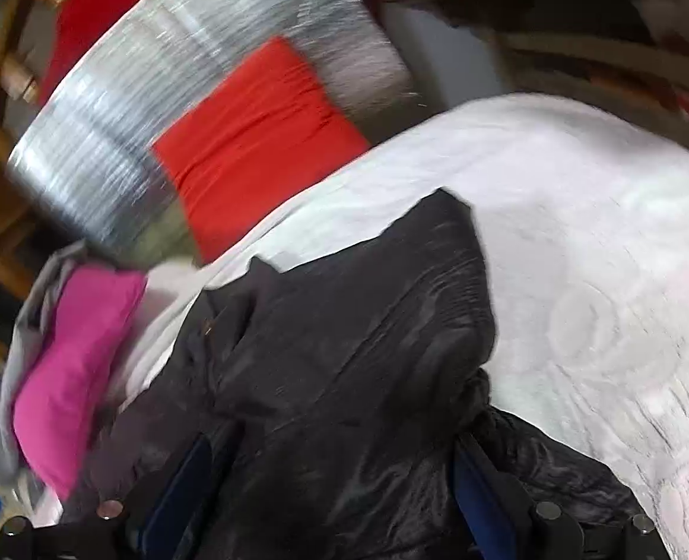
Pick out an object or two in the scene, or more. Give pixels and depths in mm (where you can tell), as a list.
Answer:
- white cover (642, 287)
- silver-grey cushion (197, 73): 714 mm

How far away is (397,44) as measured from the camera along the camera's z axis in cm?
74.5

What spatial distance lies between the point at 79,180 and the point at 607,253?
1100 mm

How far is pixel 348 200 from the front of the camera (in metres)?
0.481

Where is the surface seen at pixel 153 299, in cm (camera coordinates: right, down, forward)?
(-32.6, 2.5, 56.4)

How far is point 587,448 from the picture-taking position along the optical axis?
0.454ft

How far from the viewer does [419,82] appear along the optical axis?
31.86 inches

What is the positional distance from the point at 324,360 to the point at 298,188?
0.468 metres

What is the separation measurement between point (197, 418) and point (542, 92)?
3.161ft

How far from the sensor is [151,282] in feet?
1.967

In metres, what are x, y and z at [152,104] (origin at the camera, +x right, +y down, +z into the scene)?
(-0.455, -0.450, 0.731)

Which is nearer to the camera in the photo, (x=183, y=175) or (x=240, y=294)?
(x=240, y=294)

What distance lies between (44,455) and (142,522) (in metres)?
0.552

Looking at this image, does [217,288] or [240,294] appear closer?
[240,294]

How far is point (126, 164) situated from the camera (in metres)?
0.801

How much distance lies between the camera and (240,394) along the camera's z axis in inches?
10.85

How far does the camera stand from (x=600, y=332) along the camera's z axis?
176mm

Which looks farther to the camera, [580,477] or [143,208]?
[143,208]
